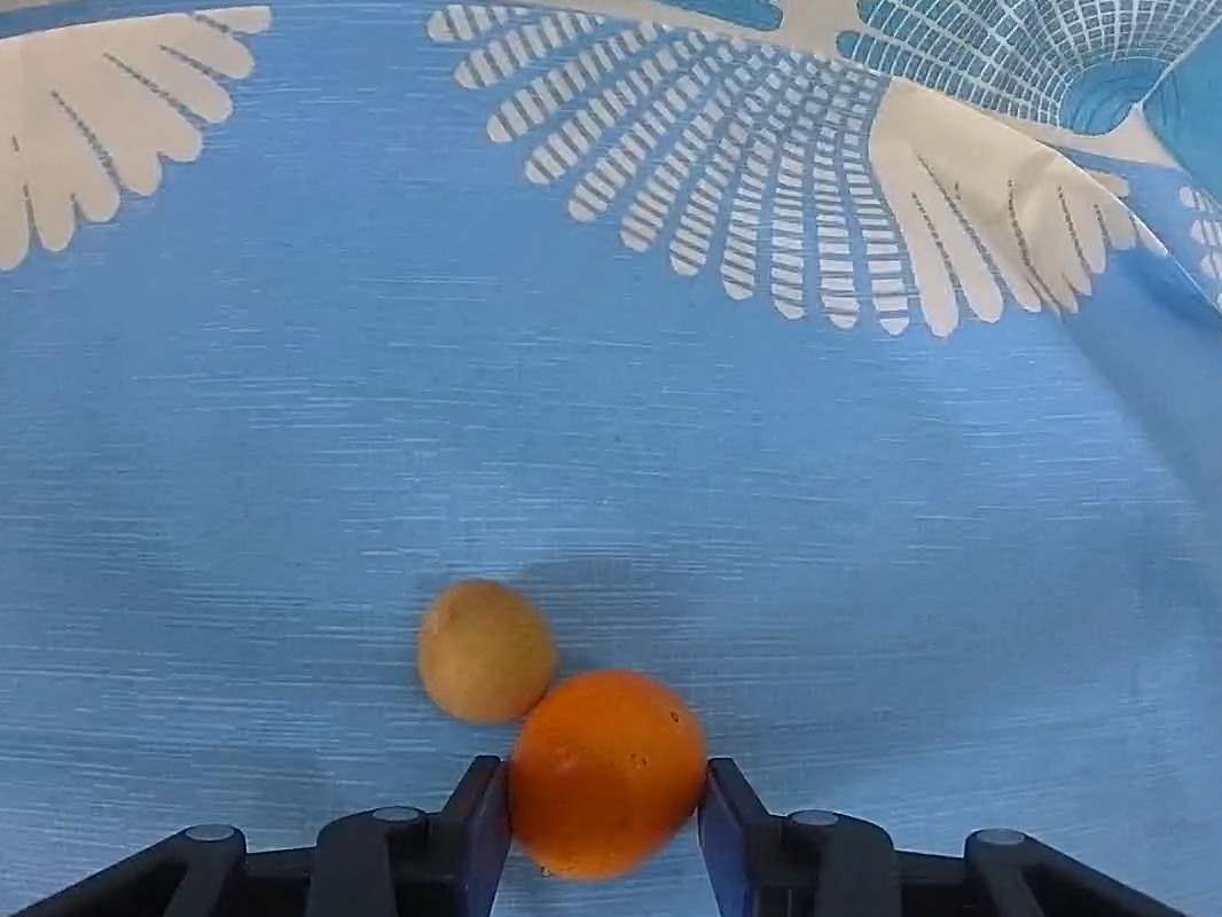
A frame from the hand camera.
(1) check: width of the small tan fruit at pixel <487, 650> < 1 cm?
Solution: nope
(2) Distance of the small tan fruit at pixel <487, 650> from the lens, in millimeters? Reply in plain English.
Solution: In camera coordinates, the small tan fruit at pixel <487, 650> has a depth of 159 mm.
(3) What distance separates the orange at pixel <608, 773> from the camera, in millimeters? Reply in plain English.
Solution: The orange at pixel <608, 773> sits 134 mm from the camera.
